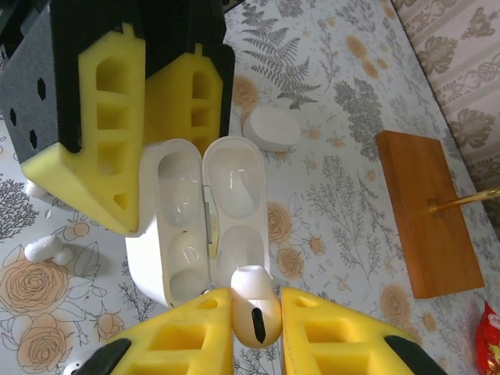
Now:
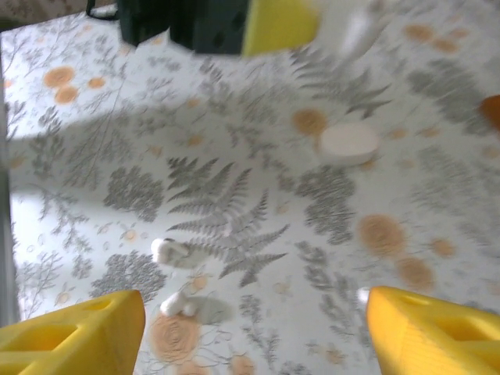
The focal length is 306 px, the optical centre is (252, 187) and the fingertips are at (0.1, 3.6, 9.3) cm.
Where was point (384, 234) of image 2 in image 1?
[277, 223]
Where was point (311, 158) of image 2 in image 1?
[235, 130]
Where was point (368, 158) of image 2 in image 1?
[284, 149]
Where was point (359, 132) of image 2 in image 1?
[286, 122]
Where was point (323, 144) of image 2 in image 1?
[250, 120]
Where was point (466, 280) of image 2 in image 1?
[325, 275]
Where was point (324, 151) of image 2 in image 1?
[249, 127]
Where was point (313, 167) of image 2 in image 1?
[234, 139]
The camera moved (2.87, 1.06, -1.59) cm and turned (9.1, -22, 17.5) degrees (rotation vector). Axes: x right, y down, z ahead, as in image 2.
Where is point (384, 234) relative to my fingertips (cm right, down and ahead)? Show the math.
Same point in image 1: (277, 223)
Lens distortion: small
With the camera's turn undone = (277, 223) rotated by (-9.1, 22, -17.5) degrees = (427, 250)
Disparity in x = 427 - 384 = 43 px
Pixels from centre = 427 - 252 = 175 px
Depth = (focal length * move right - pixels from centre * move ahead) / disparity = (306 * 2.87 - 175 * (-1.59)) / 43 = (878.22 - (-278.25)) / 43 = 1156.47 / 43 = 26.9 cm
Right of the camera ~ 11.8 cm
Down from the camera ~ 4.2 cm
Offset = (right, down, depth) - fingertips = (11.8, 4.2, 26.9) - (0.1, 3.6, 9.3) = (11.7, 0.6, 17.6) cm
Would the fingertips close on that exact spot? no
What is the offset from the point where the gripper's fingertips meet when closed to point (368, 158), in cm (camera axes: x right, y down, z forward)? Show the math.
Same point in image 1: (284, 149)
Lens distortion: small
With the camera's turn undone = (284, 149) rotated by (-9.1, 22, -17.5) degrees = (404, 168)
Disparity in x = 404 - 368 = 36 px
Pixels from centre = 404 - 252 = 152 px
Depth = (focal length * move right - pixels from centre * move ahead) / disparity = (306 * 2.87 - 152 * (-1.59)) / 36 = (878.22 - (-241.68)) / 36 = 1119.9 / 36 = 31.1 cm
Right of the camera = (x - centre x) * depth / focal length = (368 - 252) * 31.1 / 306 = 11.8 cm
Down from the camera = (y - centre y) * depth / focal length = (158 - 187) * 31.1 / 306 = -2.9 cm
Offset = (right, down, depth) - fingertips = (11.8, -2.9, 31.1) - (0.1, 3.6, 9.3) = (11.7, -6.5, 21.8) cm
Would the fingertips close on that exact spot? no
